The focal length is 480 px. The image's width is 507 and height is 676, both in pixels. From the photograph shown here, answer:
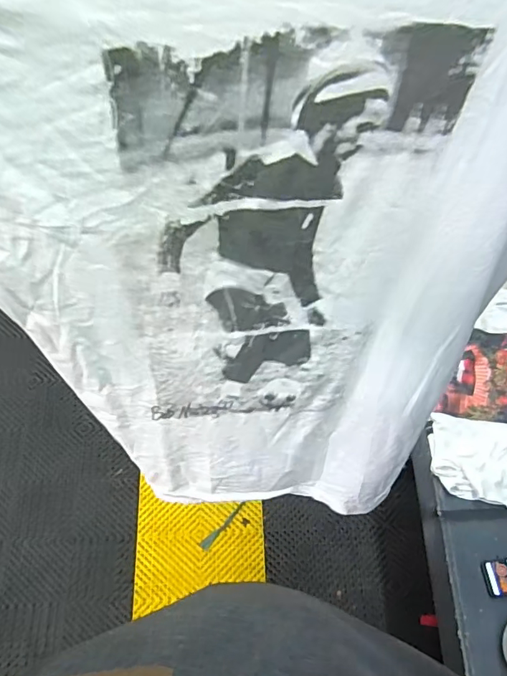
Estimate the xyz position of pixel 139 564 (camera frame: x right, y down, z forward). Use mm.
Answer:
(-362, 723, 1407)

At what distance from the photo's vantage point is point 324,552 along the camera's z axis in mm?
1412

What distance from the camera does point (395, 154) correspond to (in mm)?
394

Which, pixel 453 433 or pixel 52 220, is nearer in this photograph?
pixel 52 220

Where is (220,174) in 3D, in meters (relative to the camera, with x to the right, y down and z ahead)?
(-0.021, -0.105, 0.397)

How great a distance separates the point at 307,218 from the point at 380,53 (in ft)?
0.363

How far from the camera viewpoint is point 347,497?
2.248 ft

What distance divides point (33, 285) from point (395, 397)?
379 mm

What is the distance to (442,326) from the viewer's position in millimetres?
479

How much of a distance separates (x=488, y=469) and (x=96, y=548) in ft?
3.860

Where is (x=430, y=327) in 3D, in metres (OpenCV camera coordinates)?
(0.174, -0.002, 0.481)

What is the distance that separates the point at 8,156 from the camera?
0.366 metres

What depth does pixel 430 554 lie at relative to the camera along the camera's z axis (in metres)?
1.017

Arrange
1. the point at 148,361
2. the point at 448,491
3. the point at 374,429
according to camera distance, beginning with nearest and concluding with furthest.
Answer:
1. the point at 148,361
2. the point at 374,429
3. the point at 448,491

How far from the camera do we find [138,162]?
0.387 m

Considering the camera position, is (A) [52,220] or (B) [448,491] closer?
(A) [52,220]

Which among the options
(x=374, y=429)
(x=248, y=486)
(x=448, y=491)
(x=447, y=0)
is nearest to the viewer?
(x=447, y=0)

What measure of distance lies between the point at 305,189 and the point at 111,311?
20.0 centimetres

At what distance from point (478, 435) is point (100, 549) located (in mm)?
1166

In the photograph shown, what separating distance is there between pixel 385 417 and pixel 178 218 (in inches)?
12.71

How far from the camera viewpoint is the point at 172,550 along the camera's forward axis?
1.426m

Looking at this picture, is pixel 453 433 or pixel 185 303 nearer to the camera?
pixel 185 303

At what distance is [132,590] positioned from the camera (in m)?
1.364
